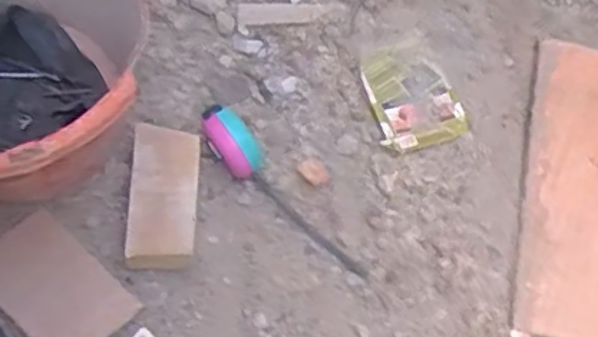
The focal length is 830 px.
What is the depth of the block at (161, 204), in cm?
75.1
